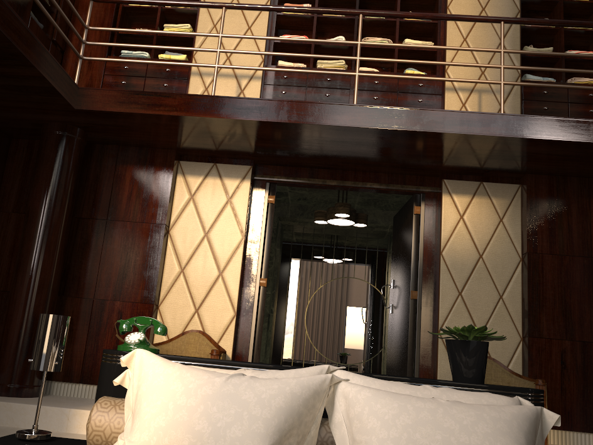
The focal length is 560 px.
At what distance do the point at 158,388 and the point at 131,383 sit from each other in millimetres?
128

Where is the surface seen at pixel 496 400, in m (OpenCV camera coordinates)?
(0.58, 0.51, 1.61)

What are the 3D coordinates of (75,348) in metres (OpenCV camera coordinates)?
(-1.61, 0.92, 4.03)

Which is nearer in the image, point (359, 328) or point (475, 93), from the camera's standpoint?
point (475, 93)

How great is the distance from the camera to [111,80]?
4711mm

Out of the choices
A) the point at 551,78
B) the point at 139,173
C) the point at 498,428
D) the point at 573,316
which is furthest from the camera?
the point at 551,78

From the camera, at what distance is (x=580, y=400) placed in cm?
386

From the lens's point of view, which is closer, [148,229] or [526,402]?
[526,402]

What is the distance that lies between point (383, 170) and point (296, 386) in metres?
3.36

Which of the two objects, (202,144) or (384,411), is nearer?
(384,411)

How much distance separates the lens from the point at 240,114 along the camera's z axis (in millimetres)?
3734

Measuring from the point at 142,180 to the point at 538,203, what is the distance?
3.02 m

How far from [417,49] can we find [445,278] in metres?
1.99

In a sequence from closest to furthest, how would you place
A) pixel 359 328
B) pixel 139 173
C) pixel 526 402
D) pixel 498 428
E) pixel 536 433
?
pixel 498 428 → pixel 536 433 → pixel 526 402 → pixel 139 173 → pixel 359 328

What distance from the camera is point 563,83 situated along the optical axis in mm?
4604

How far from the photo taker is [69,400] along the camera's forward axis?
3.72m

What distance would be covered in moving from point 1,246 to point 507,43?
4.34 meters

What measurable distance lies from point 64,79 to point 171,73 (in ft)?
4.08

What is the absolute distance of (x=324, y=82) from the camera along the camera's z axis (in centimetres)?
465

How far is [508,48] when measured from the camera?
4.61 metres

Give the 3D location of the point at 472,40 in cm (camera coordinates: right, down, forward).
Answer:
(145, -150, 464)

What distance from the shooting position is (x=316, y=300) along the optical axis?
6.07 meters

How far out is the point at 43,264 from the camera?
12.6ft
